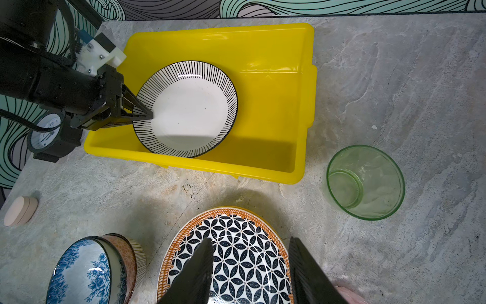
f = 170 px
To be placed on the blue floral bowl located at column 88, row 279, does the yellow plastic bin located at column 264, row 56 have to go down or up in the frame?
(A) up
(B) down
B
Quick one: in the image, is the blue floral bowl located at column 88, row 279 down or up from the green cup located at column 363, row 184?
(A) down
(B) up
A
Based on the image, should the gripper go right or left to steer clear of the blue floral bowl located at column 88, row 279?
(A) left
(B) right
B
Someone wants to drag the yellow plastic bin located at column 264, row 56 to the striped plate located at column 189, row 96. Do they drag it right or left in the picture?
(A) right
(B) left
B
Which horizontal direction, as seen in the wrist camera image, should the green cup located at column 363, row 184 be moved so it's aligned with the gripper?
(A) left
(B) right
A
